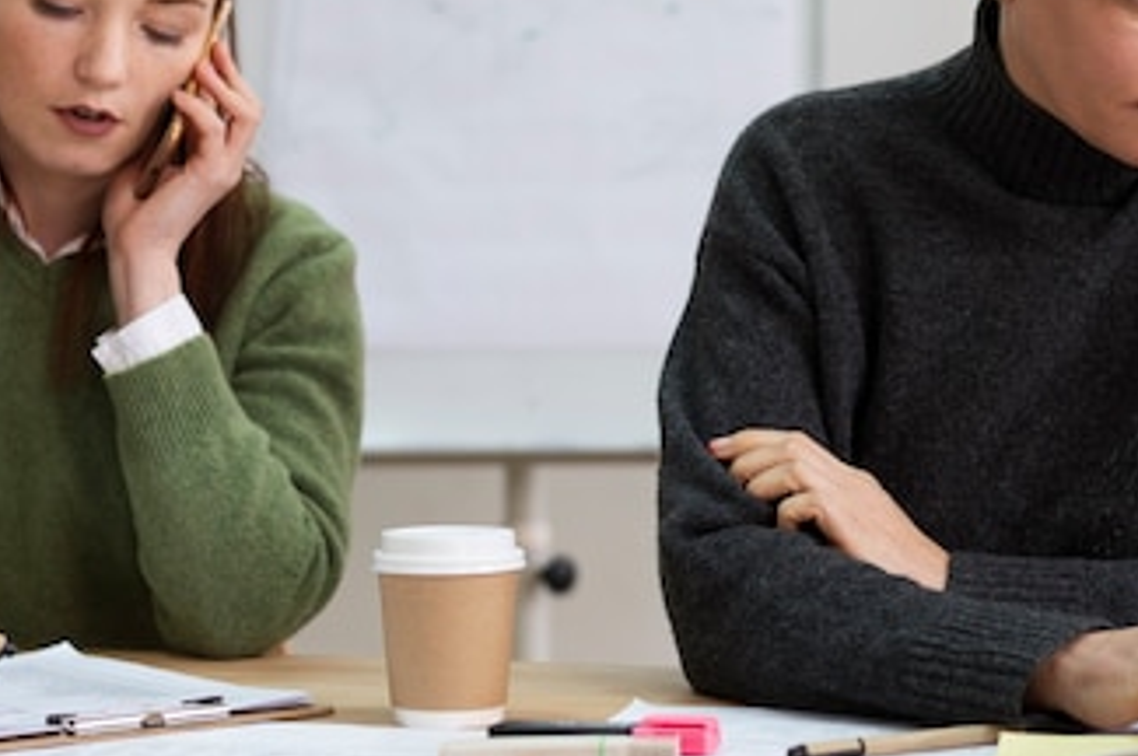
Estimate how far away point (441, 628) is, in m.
1.36
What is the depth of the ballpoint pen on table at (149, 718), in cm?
134.3
